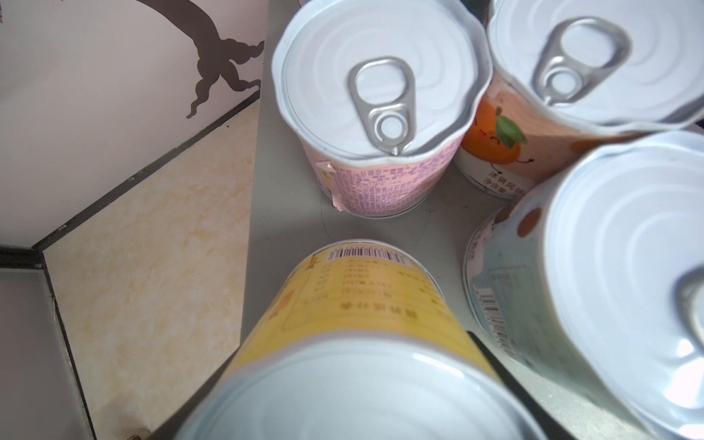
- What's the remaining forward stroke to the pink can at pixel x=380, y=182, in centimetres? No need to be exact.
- About 2 cm.
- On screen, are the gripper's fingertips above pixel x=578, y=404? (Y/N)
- Y.
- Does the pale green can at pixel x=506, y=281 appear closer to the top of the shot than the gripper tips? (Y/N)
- Y.
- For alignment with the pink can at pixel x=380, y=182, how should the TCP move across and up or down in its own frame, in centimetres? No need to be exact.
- 1 cm right and 6 cm up.
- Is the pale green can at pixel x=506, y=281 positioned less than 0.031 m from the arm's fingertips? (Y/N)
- N.
